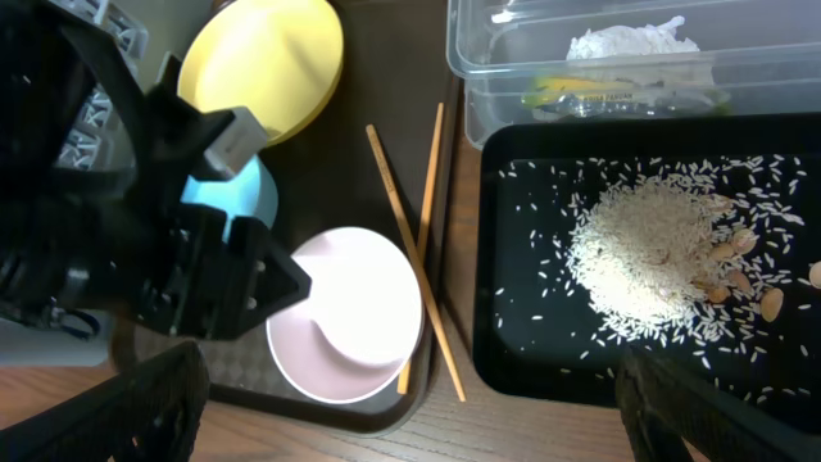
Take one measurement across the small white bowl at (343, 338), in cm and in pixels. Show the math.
True size ≈ 11.9 cm
Edge pixels: (316, 399), (379, 235)
Size in pixels = √((379 - 316)² + (399 - 235)²) = 176 px
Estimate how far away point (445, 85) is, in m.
0.37
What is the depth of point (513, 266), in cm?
31.4
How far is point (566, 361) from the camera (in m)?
0.29
